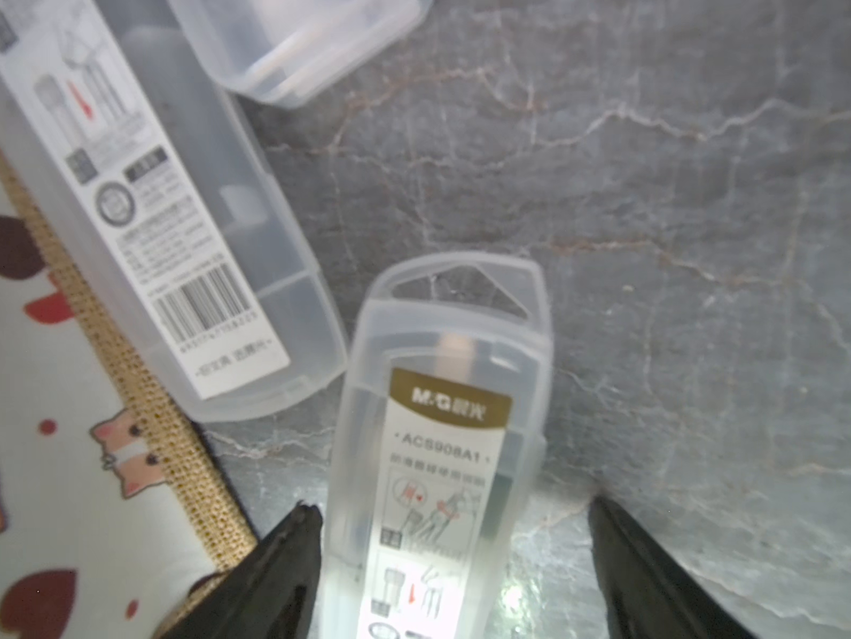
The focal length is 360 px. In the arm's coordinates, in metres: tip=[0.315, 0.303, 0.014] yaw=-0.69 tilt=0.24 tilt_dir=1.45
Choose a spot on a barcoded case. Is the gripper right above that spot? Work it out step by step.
Barcoded case: at (177, 219)
Going straight down, the gripper lands at: (460, 522)
Error right in the picture ≈ -0.053 m
Error up in the picture ≈ 0.072 m
Picture right, in the arm's axes = (cos(yaw), sin(yaw)) = (cos(-0.69), sin(-0.69)) = (0.771, -0.637)
Picture up, in the arm's axes = (-sin(yaw), cos(yaw)) = (0.637, 0.771)
Move = error right * picture right + error up * picture up = -0.053 * (0.771, -0.637) + 0.072 * (0.637, 0.771) = (0.005, 0.089) m
Target = tip + move = (0.315, 0.303) + (0.005, 0.089) = (0.320, 0.392) m
Length of the move = sqrt(0.005^2 + 0.089^2) = 0.089 m
Lined up (within 0.02 m)? 0.089 >= 0.02, so no
